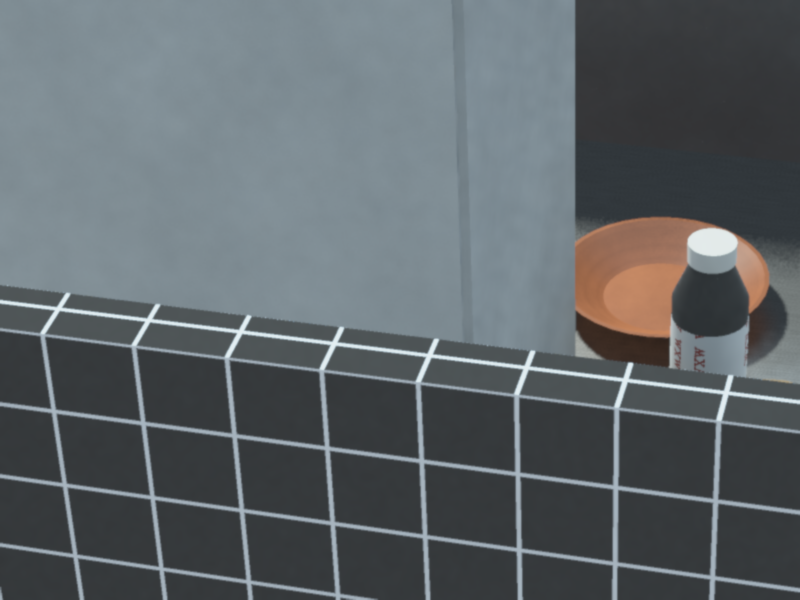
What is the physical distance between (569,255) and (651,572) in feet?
2.75

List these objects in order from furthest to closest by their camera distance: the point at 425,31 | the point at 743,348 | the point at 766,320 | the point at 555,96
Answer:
the point at 766,320 > the point at 743,348 > the point at 555,96 > the point at 425,31

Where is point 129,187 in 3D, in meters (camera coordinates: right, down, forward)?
(-0.137, -0.057, 1.295)

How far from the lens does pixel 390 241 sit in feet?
4.17

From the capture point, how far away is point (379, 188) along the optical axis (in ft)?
4.11

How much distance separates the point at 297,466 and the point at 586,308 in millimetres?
1008

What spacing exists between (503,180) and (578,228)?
1.638 feet

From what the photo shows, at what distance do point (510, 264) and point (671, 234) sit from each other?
0.43m

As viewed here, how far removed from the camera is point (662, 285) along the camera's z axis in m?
1.74

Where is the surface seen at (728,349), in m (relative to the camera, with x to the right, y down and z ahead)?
(0.202, 0.030, 1.571)

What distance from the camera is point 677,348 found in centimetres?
158.3

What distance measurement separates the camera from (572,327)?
1.57 m

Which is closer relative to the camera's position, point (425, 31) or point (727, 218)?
point (425, 31)

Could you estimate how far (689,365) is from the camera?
1581 mm

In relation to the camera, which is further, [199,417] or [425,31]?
[425,31]

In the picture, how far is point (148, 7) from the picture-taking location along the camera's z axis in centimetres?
122.9

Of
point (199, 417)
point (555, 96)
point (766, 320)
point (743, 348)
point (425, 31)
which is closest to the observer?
point (199, 417)

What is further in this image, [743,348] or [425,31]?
[743,348]

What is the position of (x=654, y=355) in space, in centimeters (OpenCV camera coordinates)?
(16.8, 3.7, 168.4)

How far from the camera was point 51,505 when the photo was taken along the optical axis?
2.435 feet

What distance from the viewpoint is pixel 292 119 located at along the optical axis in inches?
48.97

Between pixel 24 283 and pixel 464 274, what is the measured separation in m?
0.24

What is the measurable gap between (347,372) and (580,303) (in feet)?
3.38
